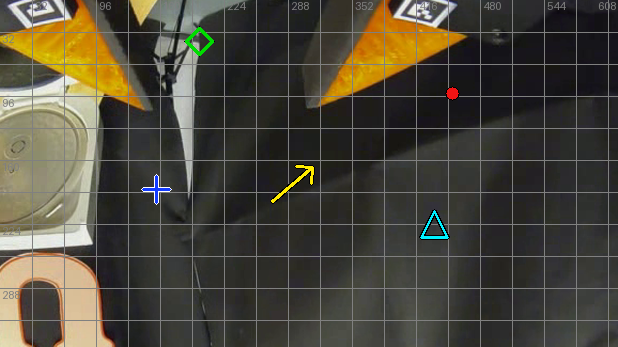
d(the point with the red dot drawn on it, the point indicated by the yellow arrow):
29.2 cm
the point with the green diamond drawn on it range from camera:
133.5 cm
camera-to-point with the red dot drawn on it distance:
42.4 cm
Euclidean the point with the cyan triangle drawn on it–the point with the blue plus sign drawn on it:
85.7 cm
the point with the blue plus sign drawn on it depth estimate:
99.1 cm
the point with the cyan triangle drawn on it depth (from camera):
41.7 cm
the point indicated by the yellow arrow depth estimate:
61.5 cm
